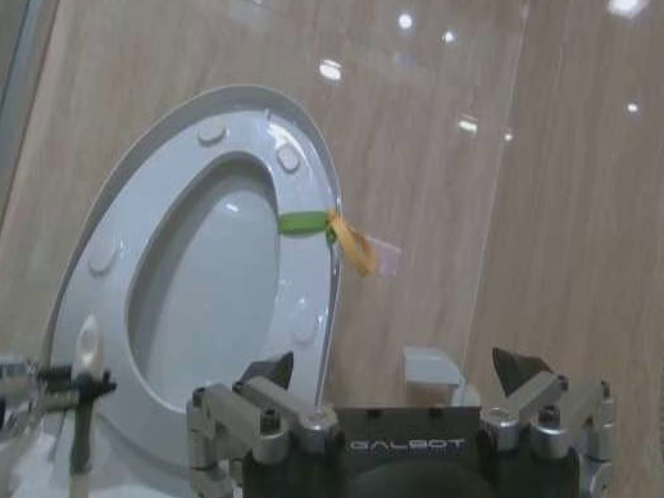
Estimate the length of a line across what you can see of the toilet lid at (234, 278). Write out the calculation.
Physical size ≈ 37.1 cm
Edges: (75, 255), (336, 294)
Size in the image = sqrt((336 - 75)^2 + (294 - 255)^2) = 264 px
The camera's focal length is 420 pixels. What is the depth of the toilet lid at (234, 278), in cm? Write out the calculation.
Depth = focal length * physical size / size in the image = 420 * 37.1 / 264 = 59.0 cm
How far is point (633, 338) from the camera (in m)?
0.429
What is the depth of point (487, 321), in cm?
87.8
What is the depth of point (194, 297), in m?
0.652
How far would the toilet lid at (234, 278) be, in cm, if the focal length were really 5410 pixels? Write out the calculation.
Depth = focal length * physical size / size in the image = 5410 * 37.1 / 264 = 760.3 cm
